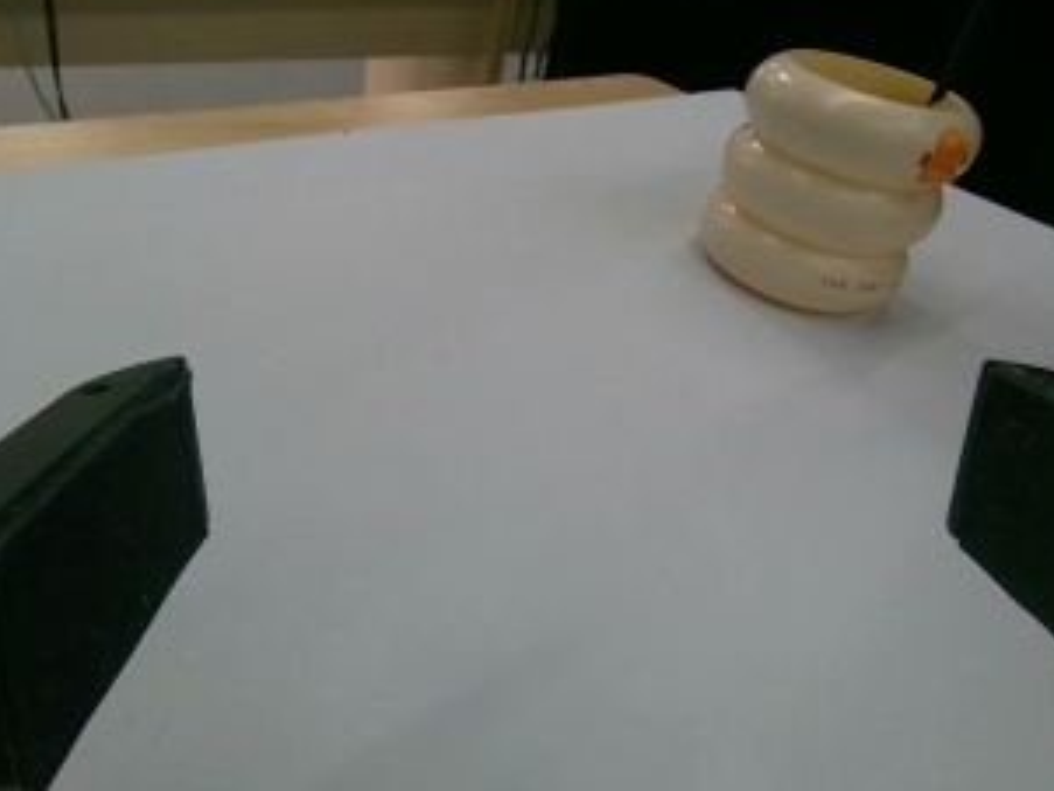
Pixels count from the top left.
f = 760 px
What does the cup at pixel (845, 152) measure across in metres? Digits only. 0.098
